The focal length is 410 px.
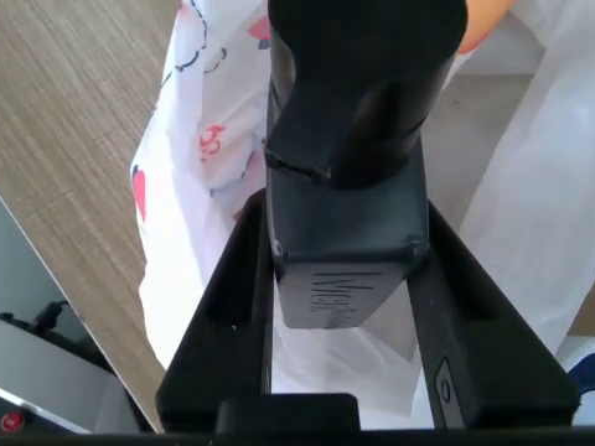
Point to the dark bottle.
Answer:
(346, 112)

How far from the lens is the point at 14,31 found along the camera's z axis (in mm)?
244

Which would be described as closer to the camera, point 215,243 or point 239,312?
point 239,312

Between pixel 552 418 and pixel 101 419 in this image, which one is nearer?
pixel 552 418

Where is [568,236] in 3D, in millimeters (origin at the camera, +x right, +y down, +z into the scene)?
(115, 6, 168)

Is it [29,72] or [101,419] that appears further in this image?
[101,419]

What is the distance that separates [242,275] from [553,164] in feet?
0.54

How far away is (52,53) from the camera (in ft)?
0.80

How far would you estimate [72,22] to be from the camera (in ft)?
0.82

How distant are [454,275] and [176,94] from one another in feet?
0.43

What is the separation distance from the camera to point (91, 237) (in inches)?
8.54

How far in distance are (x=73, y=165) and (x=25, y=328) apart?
0.71 metres

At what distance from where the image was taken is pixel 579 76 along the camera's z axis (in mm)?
191

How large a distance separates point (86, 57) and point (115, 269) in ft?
0.45

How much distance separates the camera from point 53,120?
232 millimetres

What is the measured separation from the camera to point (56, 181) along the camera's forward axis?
0.731 feet

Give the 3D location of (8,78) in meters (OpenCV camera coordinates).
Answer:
(-0.173, -0.086, 0.235)

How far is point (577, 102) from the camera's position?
18.8 centimetres
